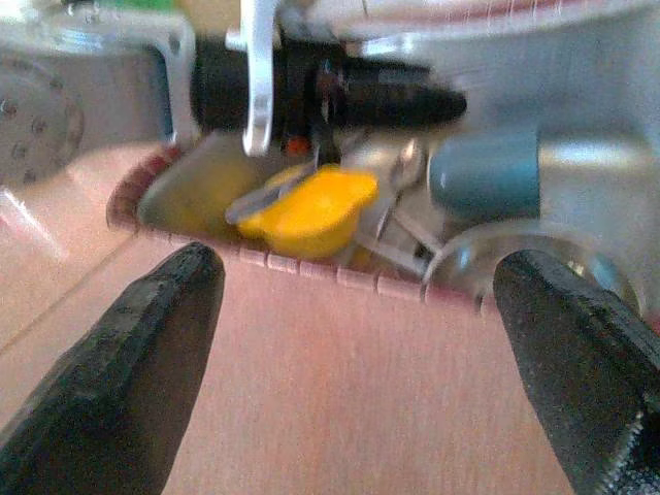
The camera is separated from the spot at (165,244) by 242 mm.
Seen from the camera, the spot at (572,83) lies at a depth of 358 mm.
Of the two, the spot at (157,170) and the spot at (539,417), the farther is the spot at (157,170).
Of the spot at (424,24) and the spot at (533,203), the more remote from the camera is the spot at (424,24).
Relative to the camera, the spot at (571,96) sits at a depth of 366 mm.
